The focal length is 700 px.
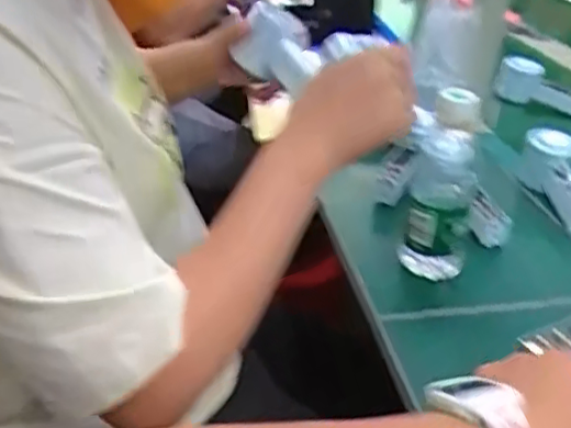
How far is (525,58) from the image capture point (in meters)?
1.267

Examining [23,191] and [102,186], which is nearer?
[23,191]

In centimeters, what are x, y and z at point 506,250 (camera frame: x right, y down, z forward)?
(28.5, 4.7, 89.6)

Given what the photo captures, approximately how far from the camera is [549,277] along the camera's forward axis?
93.0 cm

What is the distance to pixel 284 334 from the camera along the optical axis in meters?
1.082

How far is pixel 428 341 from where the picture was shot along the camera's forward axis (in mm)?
650

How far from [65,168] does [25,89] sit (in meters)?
0.053

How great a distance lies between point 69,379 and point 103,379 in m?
0.023

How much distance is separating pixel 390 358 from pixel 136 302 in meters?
0.298

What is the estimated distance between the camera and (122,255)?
0.461m

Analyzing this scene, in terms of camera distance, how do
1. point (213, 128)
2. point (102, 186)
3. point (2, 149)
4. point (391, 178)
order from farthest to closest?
point (213, 128) > point (391, 178) > point (102, 186) > point (2, 149)

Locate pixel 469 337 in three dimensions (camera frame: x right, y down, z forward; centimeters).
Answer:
(17.2, 11.6, 65.1)

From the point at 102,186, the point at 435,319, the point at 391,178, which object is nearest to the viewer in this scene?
the point at 102,186

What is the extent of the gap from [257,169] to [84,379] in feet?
0.650

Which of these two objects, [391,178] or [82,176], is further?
[391,178]

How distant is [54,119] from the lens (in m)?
0.453

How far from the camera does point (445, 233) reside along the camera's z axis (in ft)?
2.156

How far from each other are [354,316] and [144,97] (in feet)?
1.819

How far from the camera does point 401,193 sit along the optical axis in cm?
81.9

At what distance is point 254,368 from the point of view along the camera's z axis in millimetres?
1091

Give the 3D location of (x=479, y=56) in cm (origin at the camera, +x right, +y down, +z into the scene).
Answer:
(29.4, -23.9, 105.6)

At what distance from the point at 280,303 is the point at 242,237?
55.4 centimetres

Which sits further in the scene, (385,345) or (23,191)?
(385,345)
